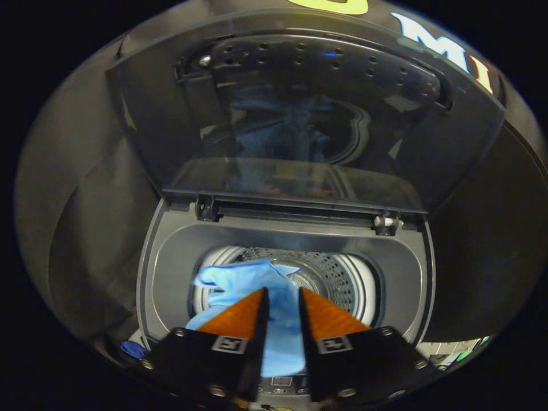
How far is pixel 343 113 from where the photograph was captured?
120 millimetres

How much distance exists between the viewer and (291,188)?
210 mm

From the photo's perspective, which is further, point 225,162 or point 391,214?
point 391,214

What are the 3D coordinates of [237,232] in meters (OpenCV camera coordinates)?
(-0.046, 0.037, 0.225)

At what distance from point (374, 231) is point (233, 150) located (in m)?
0.20

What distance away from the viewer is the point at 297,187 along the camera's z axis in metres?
0.21

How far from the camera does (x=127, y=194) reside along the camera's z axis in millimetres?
501

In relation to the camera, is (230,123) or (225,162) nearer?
(230,123)

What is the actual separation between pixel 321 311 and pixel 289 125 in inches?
6.28

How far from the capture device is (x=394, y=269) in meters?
0.20

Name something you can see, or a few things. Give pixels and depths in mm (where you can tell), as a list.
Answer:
- washing machine (403, 273): 191 mm
- perforated drum (337, 277)
- light blue cloth (246, 282)

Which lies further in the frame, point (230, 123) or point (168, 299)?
point (168, 299)

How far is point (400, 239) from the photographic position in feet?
0.67

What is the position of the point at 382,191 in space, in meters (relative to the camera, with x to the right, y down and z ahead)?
(0.121, -0.019, 0.186)

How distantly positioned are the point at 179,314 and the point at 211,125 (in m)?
0.25

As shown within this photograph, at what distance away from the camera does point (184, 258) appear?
0.22 m

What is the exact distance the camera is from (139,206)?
1.853 feet

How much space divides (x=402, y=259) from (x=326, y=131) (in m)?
0.21
